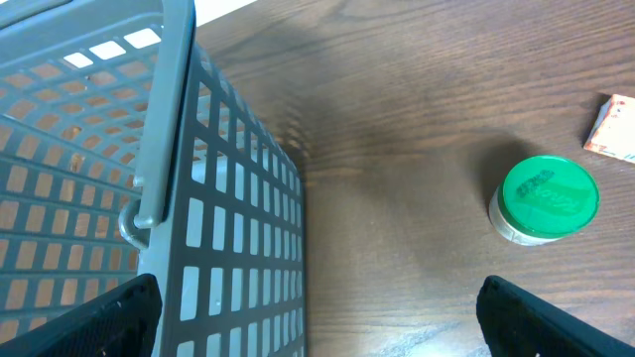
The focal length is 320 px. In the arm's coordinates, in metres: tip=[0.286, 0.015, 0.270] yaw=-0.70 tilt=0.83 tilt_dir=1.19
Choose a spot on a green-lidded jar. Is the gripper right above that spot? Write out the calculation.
Green-lidded jar: at (546, 199)
Going straight down, the gripper lands at: (401, 288)
Gap right in the image ~ 0.121 m
Gap up in the image ~ 0.067 m
Image right, in the arm's axes = (cos(yaw), sin(yaw)) = (cos(-0.70), sin(-0.70)) = (0.765, -0.644)
Image up, in the arm's axes = (-sin(yaw), cos(yaw)) = (0.644, 0.765)
Move = gap right * image right + gap up * image up = 0.121 * (0.765, -0.644) + 0.067 * (0.644, 0.765) = (0.136, -0.027) m
New position = tip + move = (0.286, 0.015) + (0.136, -0.027) = (0.422, -0.012) m
Distance to move = sqrt(0.136**2 + (-0.027)**2) = 0.139 m
Lined up (within 0.02 m)? 0.139 >= 0.02, so no
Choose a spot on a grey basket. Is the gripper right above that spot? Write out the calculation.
Grey basket: at (142, 154)
Going straight down, the gripper lands at: (401, 288)
Gap right in the image ~ -0.077 m
Gap up in the image ~ 0.053 m
Image right, in the arm's axes = (cos(yaw), sin(yaw)) = (cos(-0.70), sin(-0.70)) = (0.765, -0.644)
Image up, in the arm's axes = (-sin(yaw), cos(yaw)) = (0.644, 0.765)
Move = gap right * image right + gap up * image up = -0.077 * (0.765, -0.644) + 0.053 * (0.644, 0.765) = (-0.025, 0.090) m
New position = tip + move = (0.286, 0.015) + (-0.025, 0.090) = (0.261, 0.105) m
Distance to move = sqrt((-0.025)**2 + 0.090**2) = 0.093 m
Lined up (within 0.02 m)? 0.093 >= 0.02, so no
